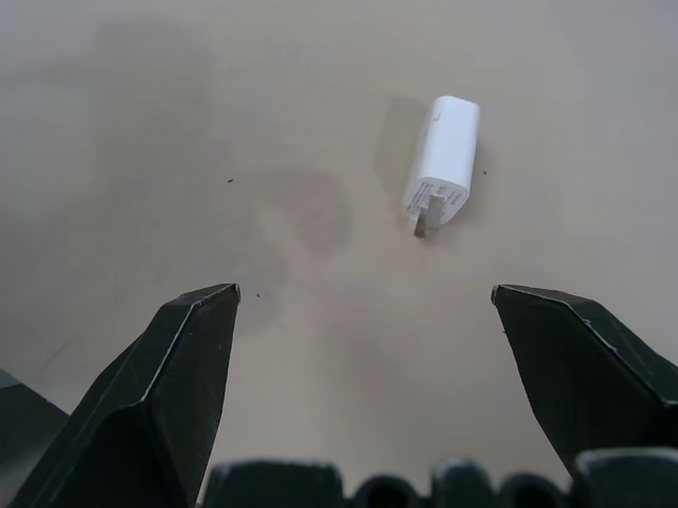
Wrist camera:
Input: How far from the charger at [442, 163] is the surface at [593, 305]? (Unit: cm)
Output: 11.5 cm
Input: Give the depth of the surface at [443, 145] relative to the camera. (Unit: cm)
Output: 18.1 cm
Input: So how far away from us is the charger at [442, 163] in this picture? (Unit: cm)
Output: 17.7 cm
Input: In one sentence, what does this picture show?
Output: A robot gripper's view of a white plug-in adapter resting on a pale, mostly empty surface.
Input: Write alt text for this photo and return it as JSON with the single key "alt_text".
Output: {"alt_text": "A white plug-in power adapter lying on a pale surface, with two black gripper fingers in the foreground."}
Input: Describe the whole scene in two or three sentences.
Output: A small white power adapter with metal prongs lies on a plain, light-colored surface with a few dark specks and soft shadows. Two black gripper fingers reach in from the lower left and lower right. A dark part of the gripper runs along the bottom edge.
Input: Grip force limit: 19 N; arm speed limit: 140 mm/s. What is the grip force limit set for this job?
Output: 19 N
